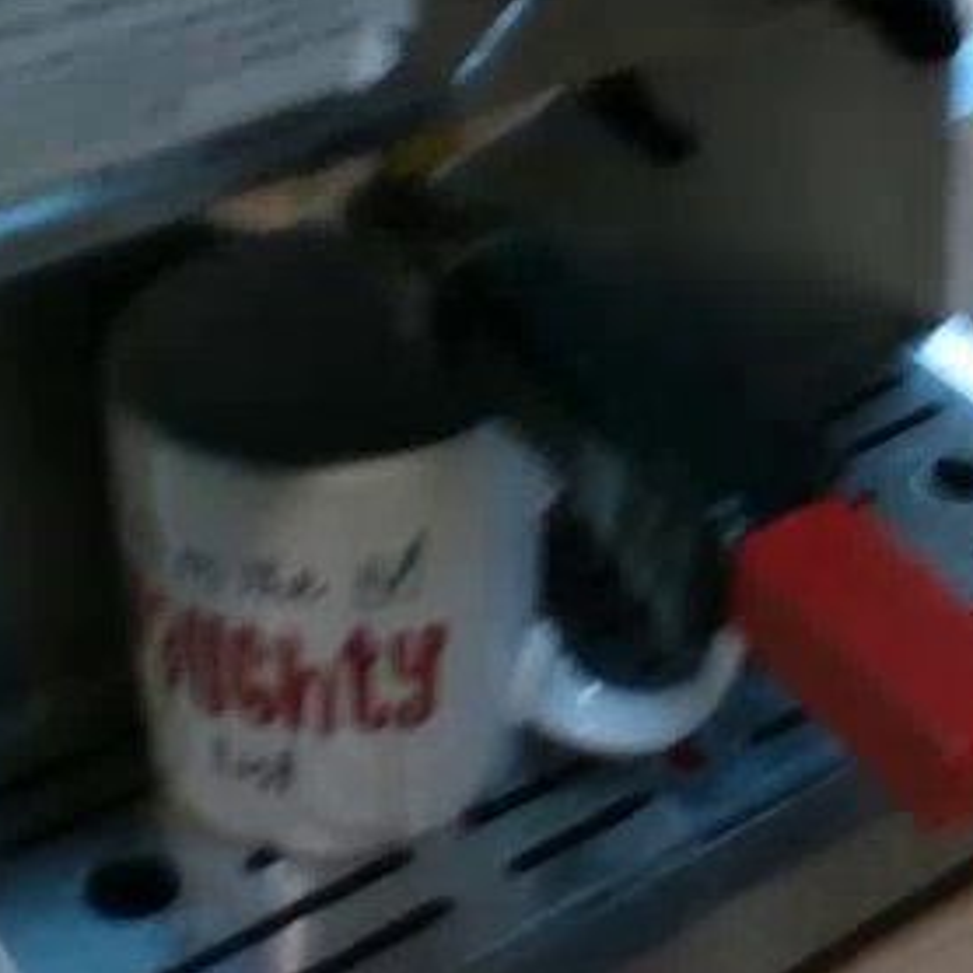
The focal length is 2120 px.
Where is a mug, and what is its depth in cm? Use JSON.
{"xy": [334, 516], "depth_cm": 36.3}
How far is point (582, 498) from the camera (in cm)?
30.1
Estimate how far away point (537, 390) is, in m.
0.304
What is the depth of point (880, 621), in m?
0.271
